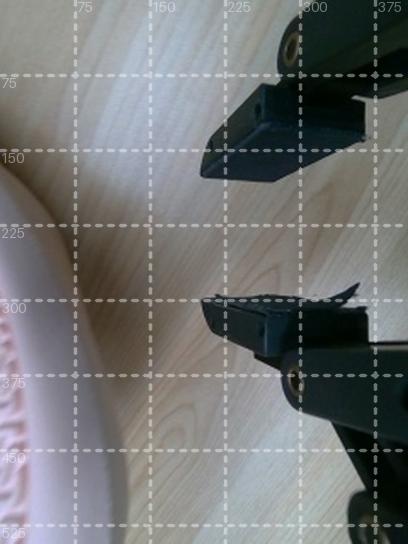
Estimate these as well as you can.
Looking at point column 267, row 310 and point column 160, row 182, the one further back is point column 160, row 182.
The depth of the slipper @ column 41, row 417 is 3 inches.
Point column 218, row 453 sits 7 inches from the camera.
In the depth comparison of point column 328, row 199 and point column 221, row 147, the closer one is point column 221, row 147.
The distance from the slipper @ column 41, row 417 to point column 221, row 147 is 3 inches.
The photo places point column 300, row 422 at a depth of 6 inches.
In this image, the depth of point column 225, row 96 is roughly 6 inches.
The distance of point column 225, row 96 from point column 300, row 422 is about 6 inches.
